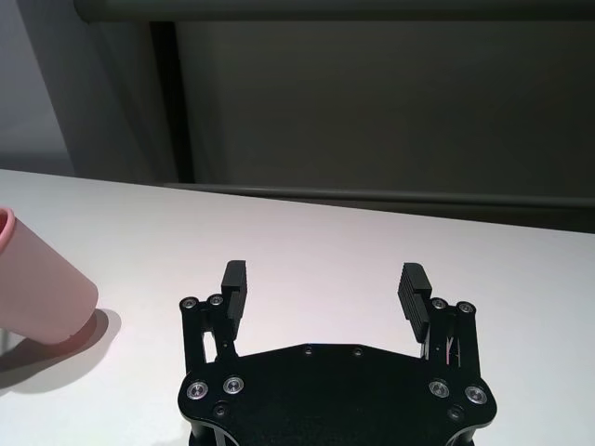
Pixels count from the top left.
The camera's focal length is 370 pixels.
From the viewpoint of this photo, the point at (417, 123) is 84.0 cm away.
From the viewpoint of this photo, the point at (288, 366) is 10.9 cm away.
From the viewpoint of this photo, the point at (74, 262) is 35.5 cm away.
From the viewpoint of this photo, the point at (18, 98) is 54.7 cm away.
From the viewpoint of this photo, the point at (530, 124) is 81.5 cm away.
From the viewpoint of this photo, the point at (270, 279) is 33.4 cm away.
